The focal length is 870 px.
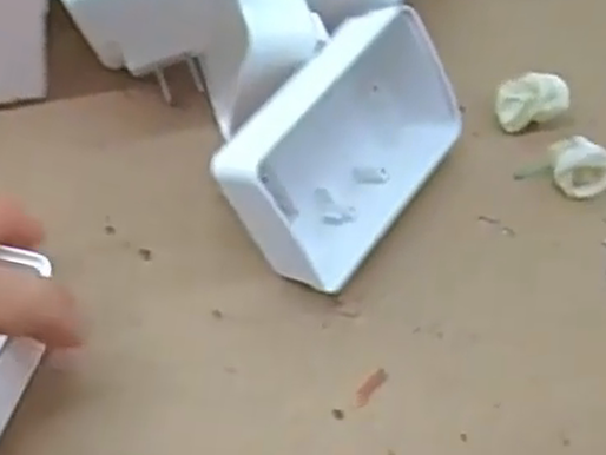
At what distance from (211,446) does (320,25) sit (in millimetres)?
146

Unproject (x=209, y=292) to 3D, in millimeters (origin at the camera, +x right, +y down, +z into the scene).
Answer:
(-32, 22, 294)

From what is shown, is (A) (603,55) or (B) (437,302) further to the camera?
(A) (603,55)

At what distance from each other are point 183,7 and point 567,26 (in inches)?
6.64

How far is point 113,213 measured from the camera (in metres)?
0.309

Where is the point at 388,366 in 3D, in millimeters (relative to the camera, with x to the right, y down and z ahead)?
(28, 45, 285)

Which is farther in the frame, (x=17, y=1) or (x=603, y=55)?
(x=603, y=55)

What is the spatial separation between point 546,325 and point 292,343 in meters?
0.088

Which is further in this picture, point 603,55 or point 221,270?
point 603,55

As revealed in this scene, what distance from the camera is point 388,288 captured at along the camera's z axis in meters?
0.297

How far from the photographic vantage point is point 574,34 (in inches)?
14.53

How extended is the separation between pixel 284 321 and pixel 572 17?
0.631 feet

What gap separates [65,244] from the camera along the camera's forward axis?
0.983 ft

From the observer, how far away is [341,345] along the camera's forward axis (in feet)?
0.939

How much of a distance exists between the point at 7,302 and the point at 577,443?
0.581 ft

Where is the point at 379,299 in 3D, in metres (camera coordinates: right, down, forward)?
(0.026, 0.024, 0.295)

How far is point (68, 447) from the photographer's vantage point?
0.265 metres

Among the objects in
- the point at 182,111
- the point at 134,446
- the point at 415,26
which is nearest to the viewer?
the point at 134,446

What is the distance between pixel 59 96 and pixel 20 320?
135mm

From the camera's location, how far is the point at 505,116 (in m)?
0.333

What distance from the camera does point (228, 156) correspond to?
273 millimetres

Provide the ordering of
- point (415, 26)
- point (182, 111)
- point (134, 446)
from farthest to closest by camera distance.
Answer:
1. point (182, 111)
2. point (415, 26)
3. point (134, 446)

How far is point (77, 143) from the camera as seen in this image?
32.6cm
